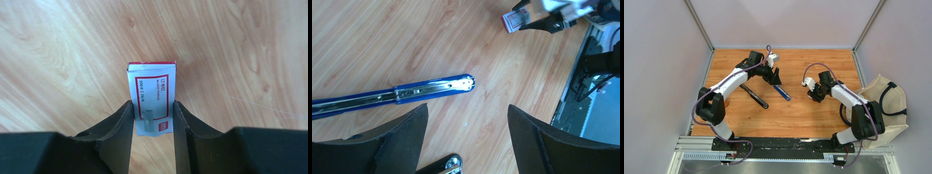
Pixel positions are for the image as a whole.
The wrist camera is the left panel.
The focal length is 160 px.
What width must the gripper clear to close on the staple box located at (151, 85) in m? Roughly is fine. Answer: About 0.04m
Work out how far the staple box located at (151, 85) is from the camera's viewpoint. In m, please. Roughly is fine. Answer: About 0.12m
